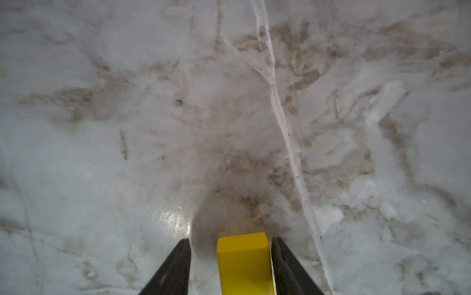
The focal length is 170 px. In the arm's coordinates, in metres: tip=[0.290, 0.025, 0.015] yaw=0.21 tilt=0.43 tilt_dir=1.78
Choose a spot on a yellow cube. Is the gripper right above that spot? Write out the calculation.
Yellow cube: at (244, 261)
Where the gripper would land: (231, 251)
Gap right in the picture: about 0.007 m
Gap up in the picture: about -0.004 m
Picture right, in the arm's axes = (cos(yaw), sin(yaw)) = (cos(0.21), sin(0.21)) = (0.978, 0.208)
Picture up, in the arm's axes = (-sin(yaw), cos(yaw)) = (-0.208, 0.978)
Move = gap right * picture right + gap up * picture up = 0.007 * (0.978, 0.208) + (-0.004) * (-0.208, 0.978) = (0.008, -0.002) m
Goal = tip + move = (0.290, 0.025) + (0.008, -0.002) = (0.298, 0.023) m
Distance to move = sqrt(0.008^2 + (-0.002)^2) = 0.008 m
Lined up (within 0.02 m)? 0.008 < 0.02, so yes
